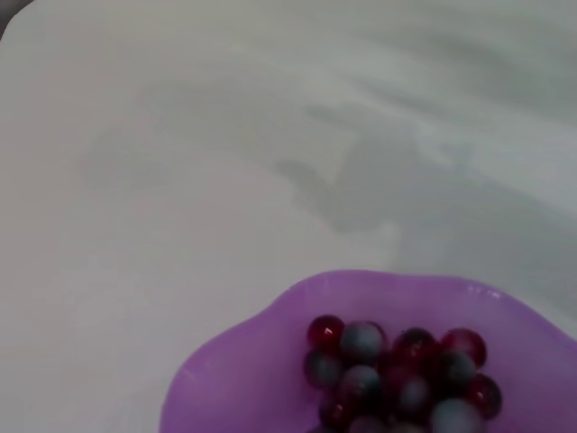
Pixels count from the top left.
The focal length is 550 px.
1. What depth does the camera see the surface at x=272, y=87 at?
15 in.
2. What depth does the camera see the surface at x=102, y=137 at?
15 in.
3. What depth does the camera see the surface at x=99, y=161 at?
14 in.
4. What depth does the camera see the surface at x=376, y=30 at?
16 in.
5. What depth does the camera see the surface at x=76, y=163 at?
14 in.
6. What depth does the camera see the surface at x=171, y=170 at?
14 in.
